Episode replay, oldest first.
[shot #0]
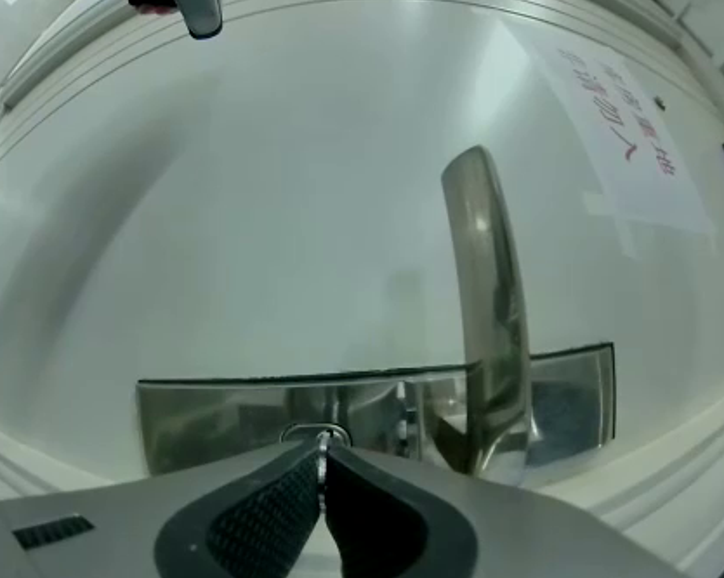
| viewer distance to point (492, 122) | 193 millimetres |
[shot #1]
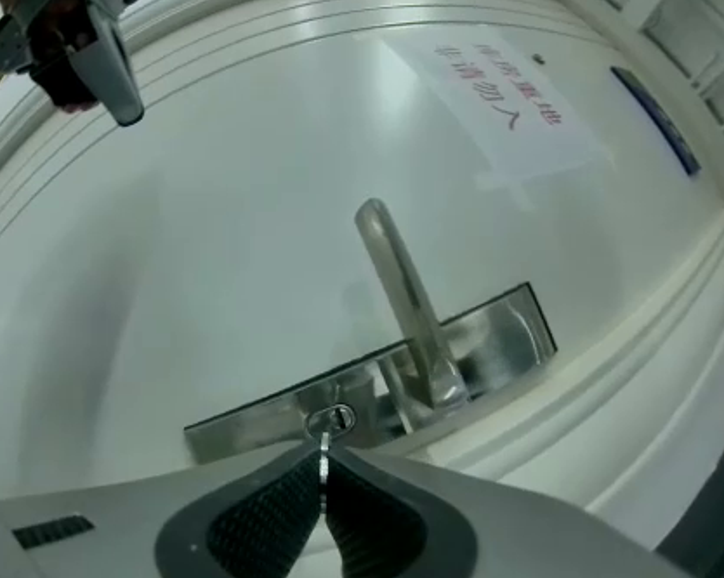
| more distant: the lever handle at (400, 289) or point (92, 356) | Point (92, 356) |
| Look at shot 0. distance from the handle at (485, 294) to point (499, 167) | 145 millimetres |
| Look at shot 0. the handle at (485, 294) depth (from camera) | 89 millimetres |
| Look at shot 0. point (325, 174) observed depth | 177 millimetres |
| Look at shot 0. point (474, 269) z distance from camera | 93 millimetres |
